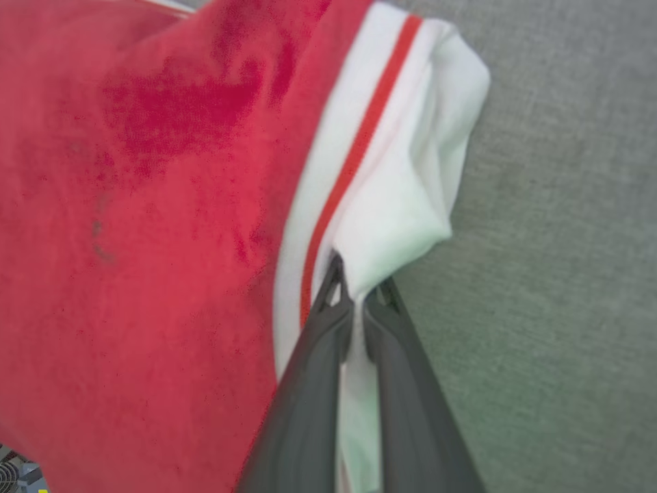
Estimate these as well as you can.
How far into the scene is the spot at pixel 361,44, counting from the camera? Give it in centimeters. approximately 9.6 centimeters
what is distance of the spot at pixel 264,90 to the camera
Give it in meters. approximately 0.109 meters
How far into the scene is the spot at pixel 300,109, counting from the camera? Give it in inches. approximately 4.0 inches
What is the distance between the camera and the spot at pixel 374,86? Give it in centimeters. approximately 9.3 centimeters
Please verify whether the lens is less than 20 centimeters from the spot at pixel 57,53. yes
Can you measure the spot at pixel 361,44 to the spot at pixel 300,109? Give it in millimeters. approximately 26 millimeters
